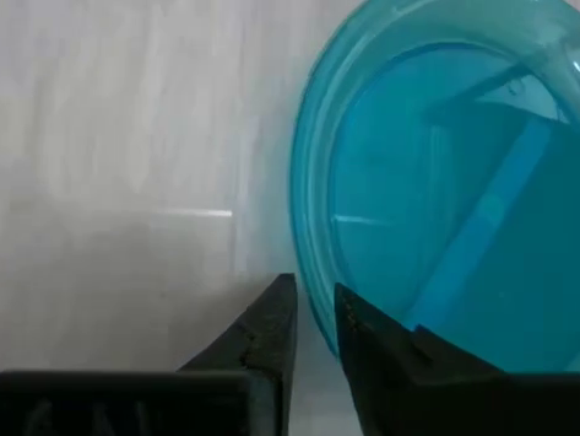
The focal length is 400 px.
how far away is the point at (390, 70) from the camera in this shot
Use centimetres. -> ~12.7 centimetres
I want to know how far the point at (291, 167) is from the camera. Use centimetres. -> ~11.2 centimetres
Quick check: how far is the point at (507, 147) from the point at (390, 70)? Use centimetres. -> ~5.0 centimetres
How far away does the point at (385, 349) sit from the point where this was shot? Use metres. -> ~0.068 metres
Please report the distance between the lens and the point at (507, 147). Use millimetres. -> ~139 millimetres
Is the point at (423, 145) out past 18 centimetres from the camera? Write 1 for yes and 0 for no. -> 0
